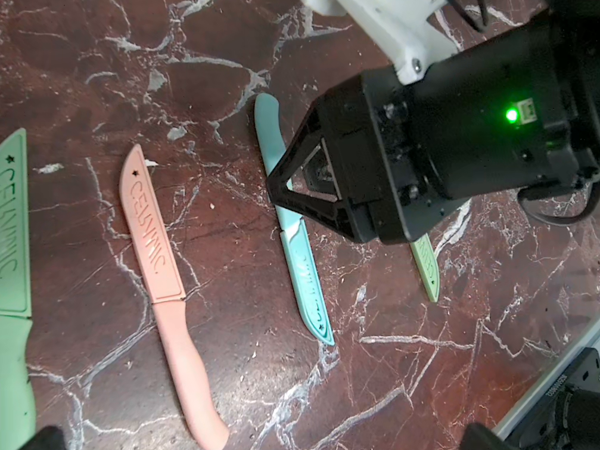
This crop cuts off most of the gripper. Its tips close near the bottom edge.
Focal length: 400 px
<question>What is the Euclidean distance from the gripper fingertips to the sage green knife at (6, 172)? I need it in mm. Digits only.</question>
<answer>174</answer>
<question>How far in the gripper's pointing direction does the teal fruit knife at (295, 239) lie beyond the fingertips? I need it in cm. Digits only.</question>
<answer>18</answer>
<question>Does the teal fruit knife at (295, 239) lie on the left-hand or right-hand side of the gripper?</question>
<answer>right</answer>
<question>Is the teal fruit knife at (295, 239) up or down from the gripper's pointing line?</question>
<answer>down</answer>
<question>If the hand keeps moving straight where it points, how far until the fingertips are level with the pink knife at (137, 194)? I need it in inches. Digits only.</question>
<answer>6</answer>
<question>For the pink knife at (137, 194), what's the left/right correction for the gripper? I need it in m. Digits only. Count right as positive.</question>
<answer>-0.07</answer>
